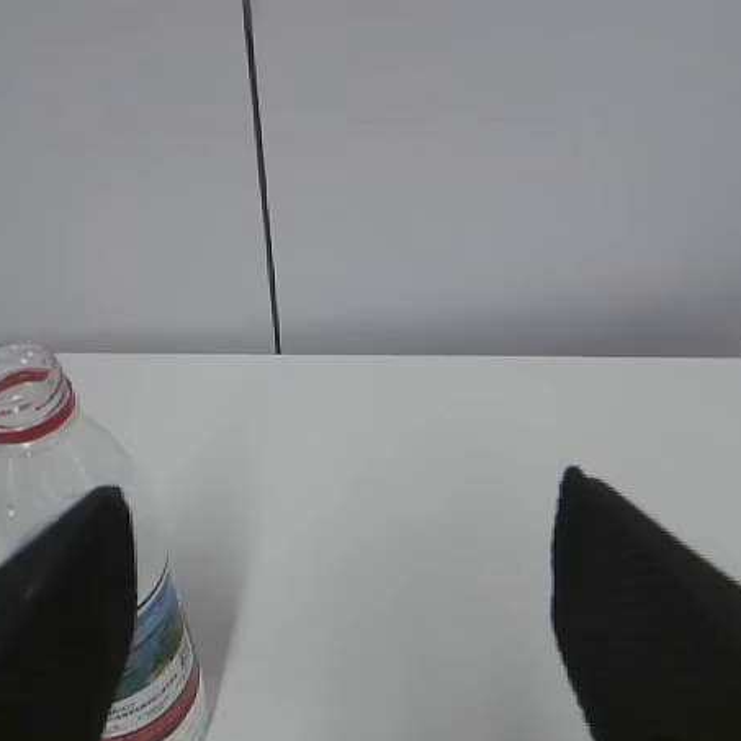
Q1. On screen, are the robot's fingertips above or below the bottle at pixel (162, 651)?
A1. above

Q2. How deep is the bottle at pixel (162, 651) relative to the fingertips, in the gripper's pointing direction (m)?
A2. 0.147 m

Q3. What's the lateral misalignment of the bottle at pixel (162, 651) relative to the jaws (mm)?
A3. left: 69 mm

